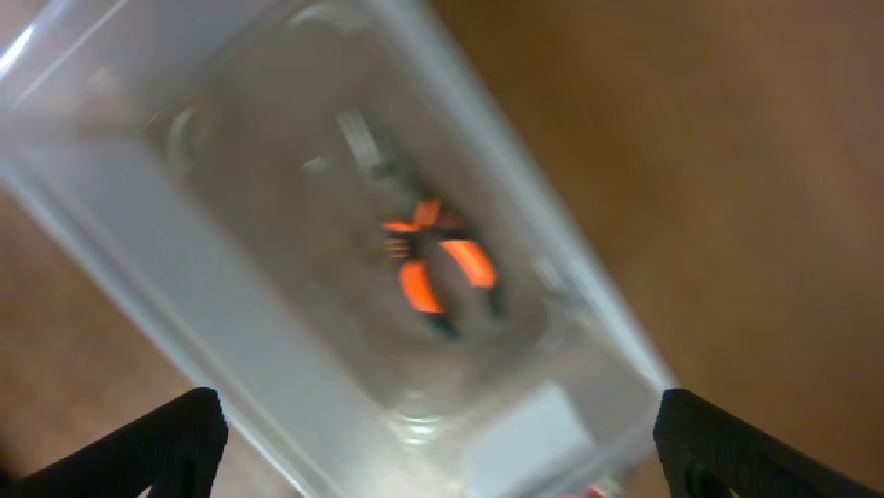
In the pointing direction, the distance still to close between the jaws and the container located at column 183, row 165 is 9 inches.
Straight-line range from the fingertips to the pliers: 9 inches.
The lateral correction needed for the container is to the left.
